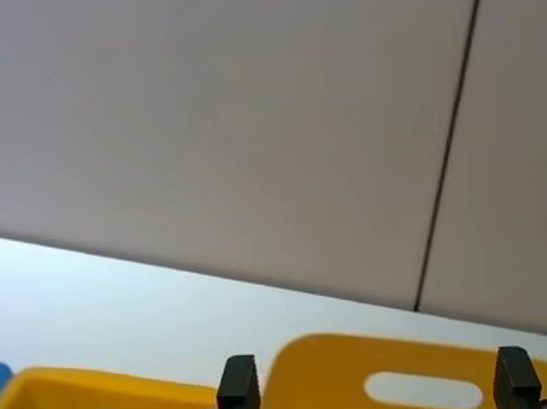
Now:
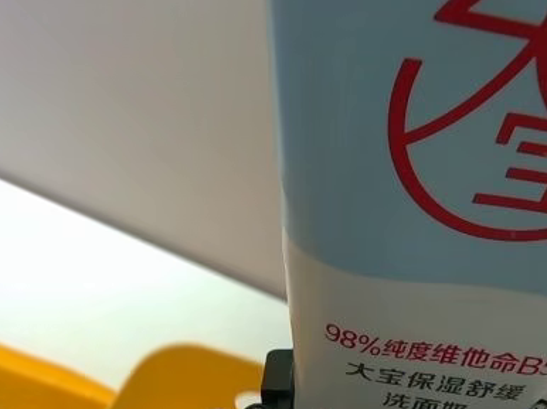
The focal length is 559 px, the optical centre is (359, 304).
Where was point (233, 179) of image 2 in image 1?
[301, 196]
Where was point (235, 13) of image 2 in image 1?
[282, 38]
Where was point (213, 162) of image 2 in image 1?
[280, 184]
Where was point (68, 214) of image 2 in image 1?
[154, 271]
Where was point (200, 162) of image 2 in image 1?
[268, 188]
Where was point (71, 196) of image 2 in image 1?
[152, 255]
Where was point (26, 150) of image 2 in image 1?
[107, 222]
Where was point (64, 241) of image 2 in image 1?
[157, 294]
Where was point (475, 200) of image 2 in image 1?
out of view
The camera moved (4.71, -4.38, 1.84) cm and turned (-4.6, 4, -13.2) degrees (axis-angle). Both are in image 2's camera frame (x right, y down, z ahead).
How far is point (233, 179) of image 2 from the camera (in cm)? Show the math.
In image 1: (301, 196)
Lens distortion: small
Without the rotation = (301, 196) rotated by (4.6, -4, 13.2) degrees = (292, 133)
Shift in x = 292 − 233 = 59 px
Pixels from centre = 292 − 359 = -67 px
Depth = (focal length × move right − pixels from centre × move ahead) ÷ shift = (559 × 4.71 − (-67) × 1.84) ÷ 59 = (2632.89 − (-123.28)) ÷ 59 = 2756.17 ÷ 59 = 46.7 cm
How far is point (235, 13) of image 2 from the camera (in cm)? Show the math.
In image 1: (282, 38)
Lens distortion: small
Without the rotation = (282, 38) rotated by (4.6, -4, 13.2) degrees = (310, -38)
Shift in x = 310 − 235 = 75 px
Pixels from centre = 310 − 359 = -49 px
Depth = (focal length × move right − pixels from centre × move ahead) ÷ shift = (559 × 4.71 − (-49) × 1.84) ÷ 75 = (2632.89 − (-90.16)) ÷ 75 = 2723.05 ÷ 75 = 36.3 cm
